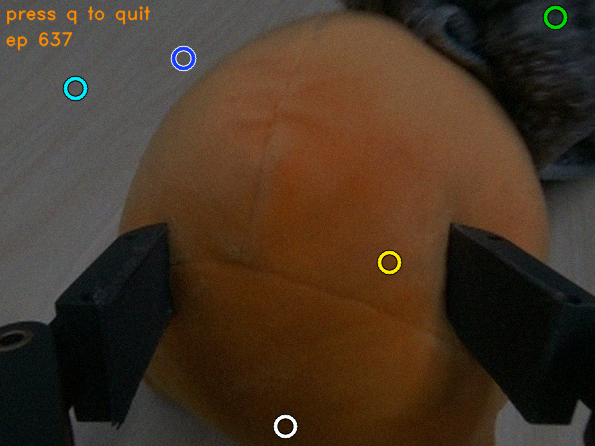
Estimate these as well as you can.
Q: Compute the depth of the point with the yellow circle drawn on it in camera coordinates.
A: 8.7 centimeters.
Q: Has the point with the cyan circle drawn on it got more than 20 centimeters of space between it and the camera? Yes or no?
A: Yes.
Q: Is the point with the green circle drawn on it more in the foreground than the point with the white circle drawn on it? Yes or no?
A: No.
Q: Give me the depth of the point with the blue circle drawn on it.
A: 26.8 centimeters.
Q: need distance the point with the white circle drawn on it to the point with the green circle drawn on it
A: 13.4 centimeters.
